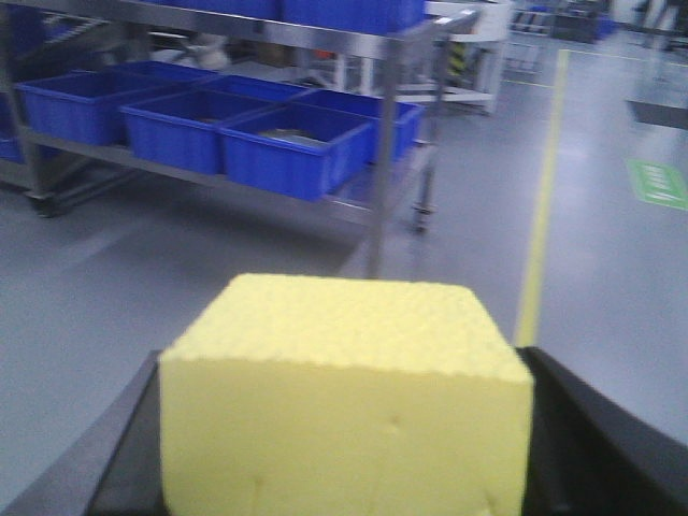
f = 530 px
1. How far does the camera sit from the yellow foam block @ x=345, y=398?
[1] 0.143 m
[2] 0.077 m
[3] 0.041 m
[2] 0.077 m
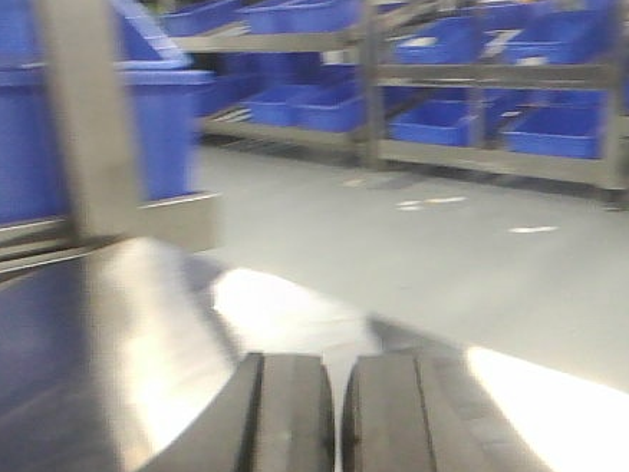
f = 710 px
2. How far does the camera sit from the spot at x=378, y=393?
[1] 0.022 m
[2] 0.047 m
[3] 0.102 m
[3] 0.102 m
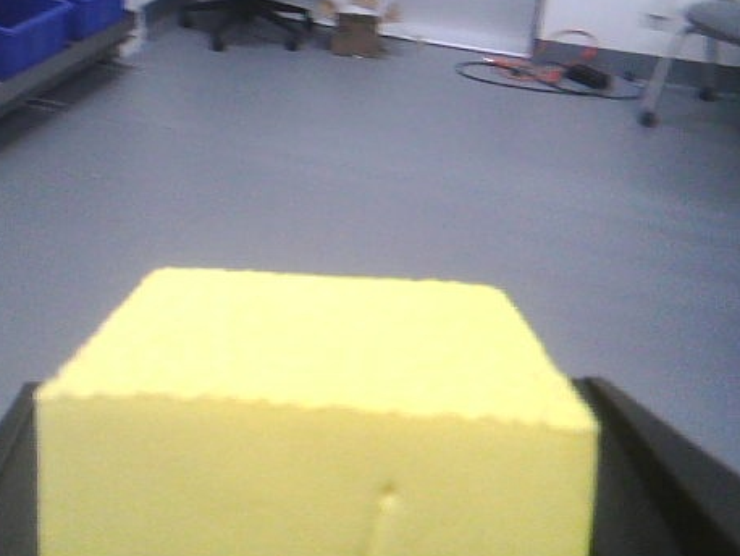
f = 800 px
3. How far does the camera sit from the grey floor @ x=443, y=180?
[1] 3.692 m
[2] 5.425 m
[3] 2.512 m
[3] 2.512 m
